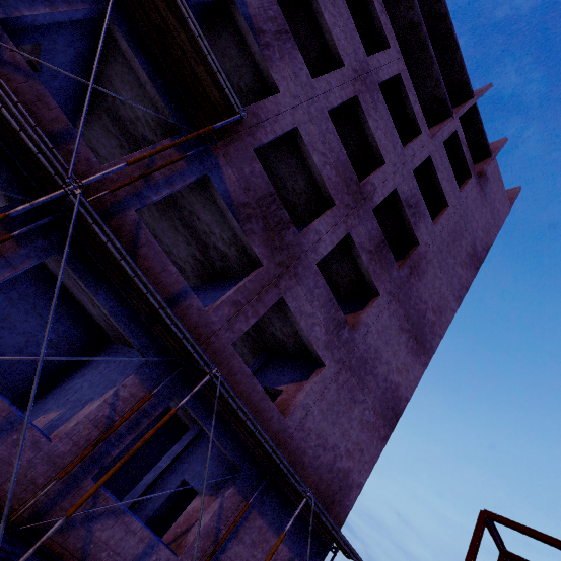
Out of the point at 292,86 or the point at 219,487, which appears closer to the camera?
the point at 219,487

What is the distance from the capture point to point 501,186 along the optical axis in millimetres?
22340

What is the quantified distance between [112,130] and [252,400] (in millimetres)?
10179

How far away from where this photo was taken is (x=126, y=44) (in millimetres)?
7822

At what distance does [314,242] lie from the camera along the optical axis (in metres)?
10.9

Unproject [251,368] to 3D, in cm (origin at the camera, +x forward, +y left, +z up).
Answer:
(1374, 123, -379)

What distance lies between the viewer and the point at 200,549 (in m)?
7.57

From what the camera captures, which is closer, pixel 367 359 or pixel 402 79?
pixel 367 359

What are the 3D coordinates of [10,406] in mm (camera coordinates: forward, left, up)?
(5861, 4829, -2269)

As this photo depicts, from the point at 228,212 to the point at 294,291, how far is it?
3092 mm

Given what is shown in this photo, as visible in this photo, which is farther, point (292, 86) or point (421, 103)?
point (421, 103)

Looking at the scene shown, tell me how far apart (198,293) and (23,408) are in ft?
24.1

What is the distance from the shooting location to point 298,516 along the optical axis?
369 inches

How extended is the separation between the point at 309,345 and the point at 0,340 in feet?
36.7

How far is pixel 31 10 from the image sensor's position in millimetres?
6747

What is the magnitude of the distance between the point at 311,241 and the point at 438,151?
35.8 feet

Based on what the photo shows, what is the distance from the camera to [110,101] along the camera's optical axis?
1058 centimetres

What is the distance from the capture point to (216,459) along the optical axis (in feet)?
33.3

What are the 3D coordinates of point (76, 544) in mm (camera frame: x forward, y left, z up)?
(6183, 3937, -5117)

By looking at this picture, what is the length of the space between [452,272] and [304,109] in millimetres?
11296

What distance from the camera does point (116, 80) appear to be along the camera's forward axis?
972cm

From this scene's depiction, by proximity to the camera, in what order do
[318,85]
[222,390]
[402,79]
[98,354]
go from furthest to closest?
[402,79], [98,354], [318,85], [222,390]

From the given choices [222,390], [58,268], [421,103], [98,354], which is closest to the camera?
[222,390]
